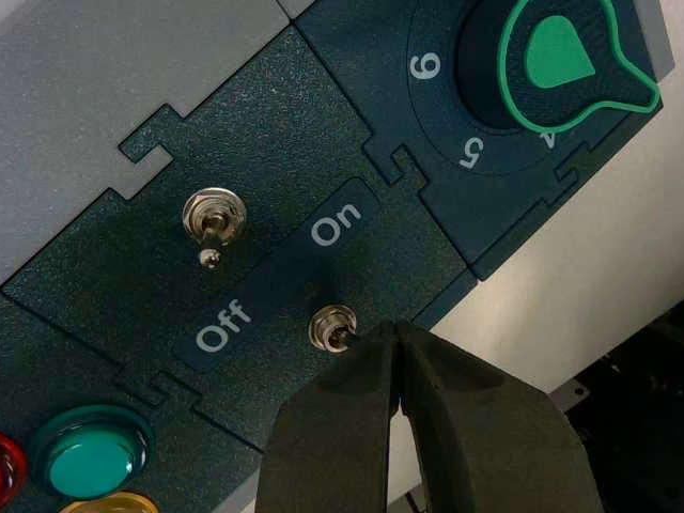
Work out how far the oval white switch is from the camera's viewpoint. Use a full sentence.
The camera can't see the oval white switch from here.

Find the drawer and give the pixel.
The camera can't see the drawer from here.

